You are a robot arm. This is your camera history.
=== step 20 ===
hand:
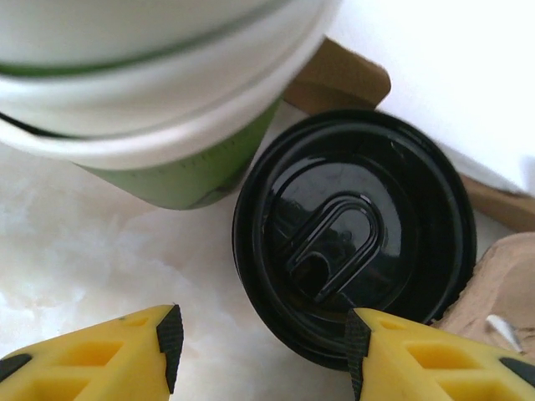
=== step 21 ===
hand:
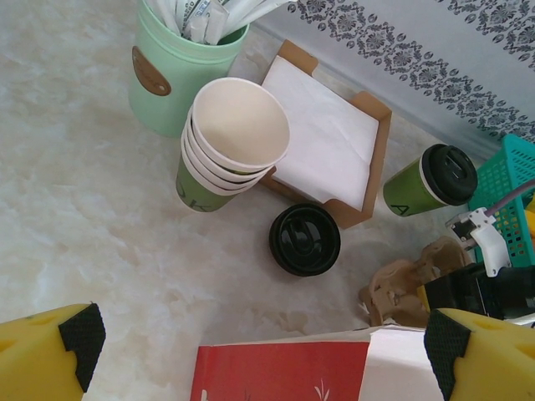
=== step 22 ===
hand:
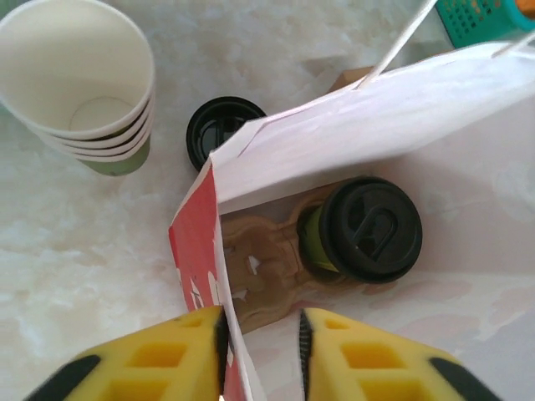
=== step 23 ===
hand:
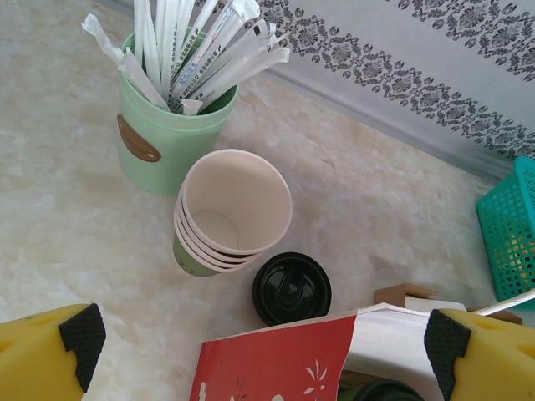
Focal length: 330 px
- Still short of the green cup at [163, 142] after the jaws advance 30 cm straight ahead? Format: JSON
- {"estimate": false}
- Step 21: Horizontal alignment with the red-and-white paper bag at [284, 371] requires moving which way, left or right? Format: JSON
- {"estimate": "right"}
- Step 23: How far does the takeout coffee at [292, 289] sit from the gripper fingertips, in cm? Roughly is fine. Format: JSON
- {"estimate_cm": 30}
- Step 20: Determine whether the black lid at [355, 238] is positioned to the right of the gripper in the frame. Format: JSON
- {"estimate": true}
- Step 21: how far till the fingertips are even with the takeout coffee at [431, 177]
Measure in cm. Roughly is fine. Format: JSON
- {"estimate_cm": 33}
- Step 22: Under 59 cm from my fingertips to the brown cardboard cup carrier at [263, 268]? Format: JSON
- {"estimate": true}
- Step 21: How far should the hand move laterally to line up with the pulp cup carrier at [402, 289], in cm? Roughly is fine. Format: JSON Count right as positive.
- {"right_cm": 19}
